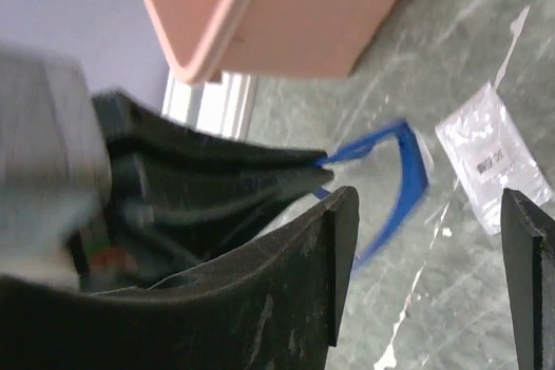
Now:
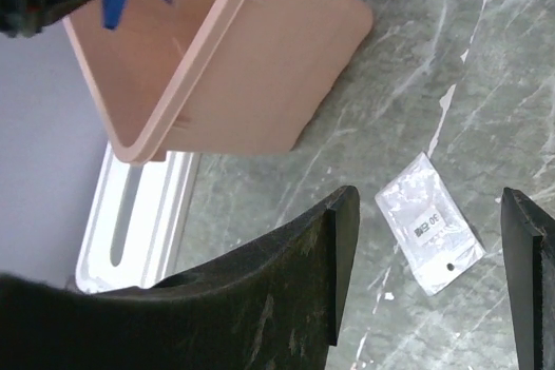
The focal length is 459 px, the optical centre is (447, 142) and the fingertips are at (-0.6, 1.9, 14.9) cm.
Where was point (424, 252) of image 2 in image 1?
[486, 190]
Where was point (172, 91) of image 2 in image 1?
[221, 5]
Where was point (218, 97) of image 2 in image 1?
[271, 15]
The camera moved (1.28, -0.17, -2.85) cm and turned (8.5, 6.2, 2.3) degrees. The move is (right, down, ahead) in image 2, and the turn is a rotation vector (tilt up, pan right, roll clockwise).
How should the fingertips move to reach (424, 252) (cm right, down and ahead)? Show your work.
Match in image 1: (486, 190)
Lens distortion: small
With the camera's turn undone = (486, 190) rotated by (-8.5, -6.2, -2.3) degrees = (440, 260)
Shift in x = 440 − 424 = 16 px
Pixels from centre = 440 − 447 = -7 px
Depth = (focal length × move right − pixels from centre × move ahead) / shift = (459 × 1.28 − (-7) × (-2.85)) / 16 = (587.52 − 19.95) / 16 = 567.57 / 16 = 35.5 cm
Right of the camera = (x − centre x) × depth / focal length = (424 − 447) × 35.5 / 459 = -1.8 cm
Down from the camera = (y − centre y) × depth / focal length = (252 − 142) × 35.5 / 459 = 8.5 cm
From the fingertips = (right, down, depth) − fingertips = (-1.8, 8.5, 35.5) − (-0.6, 1.9, 14.9) = (-1.2, 6.6, 20.6) cm
If I closed now, would that point be between the fingertips? no
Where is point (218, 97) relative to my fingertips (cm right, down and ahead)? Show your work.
Match in image 1: (271, 15)
Lens distortion: small
With the camera's turn undone = (271, 15) rotated by (-8.5, -6.2, -2.3) degrees = (214, 90)
Shift in y = 90 − 97 = -7 px, too small to triangulate
Depth by eye ≈ 34.3 cm
Right of the camera = (x − centre x) × depth / focal length = (218 − 447) × 34.3 / 459 = -17.1 cm
Down from the camera = (y − centre y) × depth / focal length = (97 − 142) × 34.3 / 459 = -3.4 cm
From the fingertips = (right, down, depth) − fingertips = (-17.1, -3.4, 34.3) − (-0.6, 1.9, 14.9) = (-16.5, -5.3, 19.4) cm
If I closed now, would that point be between the fingertips? no
